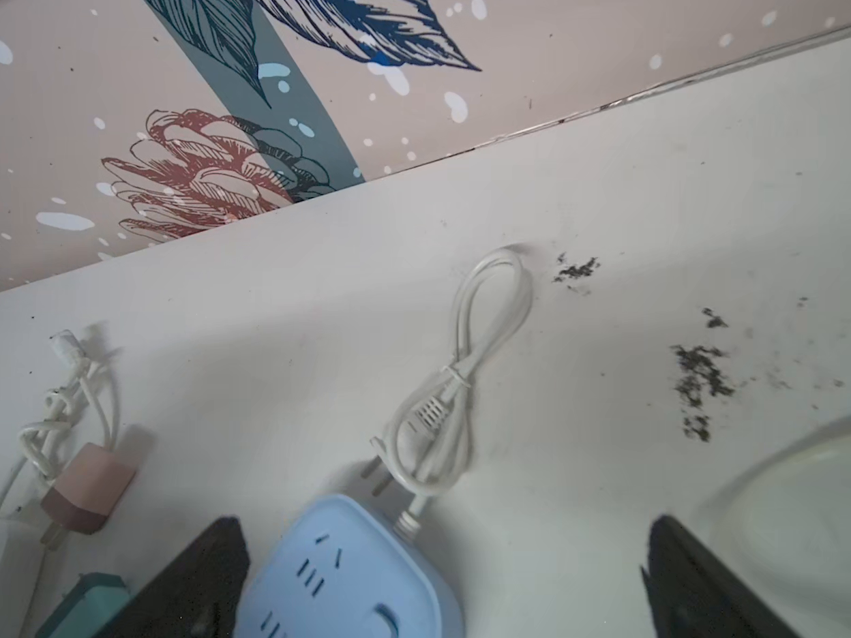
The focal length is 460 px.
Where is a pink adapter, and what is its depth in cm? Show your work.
Location: (86, 491)
Opposite edges: (61, 471), (114, 508)
Span in the image = sqrt((114 - 61)^2 + (508 - 471)^2) = 65 px
Real span: about 4.5 cm
Distance from the camera = focal length * real span / span in the image = 460 * 4.5 / 65 = 31.8 cm
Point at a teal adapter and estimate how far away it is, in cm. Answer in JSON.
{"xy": [80, 612], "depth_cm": 25.8}
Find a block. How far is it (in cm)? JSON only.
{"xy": [352, 598], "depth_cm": 21.2}
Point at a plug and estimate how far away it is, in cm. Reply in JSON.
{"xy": [415, 435], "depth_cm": 27.1}
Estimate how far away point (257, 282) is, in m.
0.409
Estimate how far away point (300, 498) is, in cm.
27.6
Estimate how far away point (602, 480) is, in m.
0.221
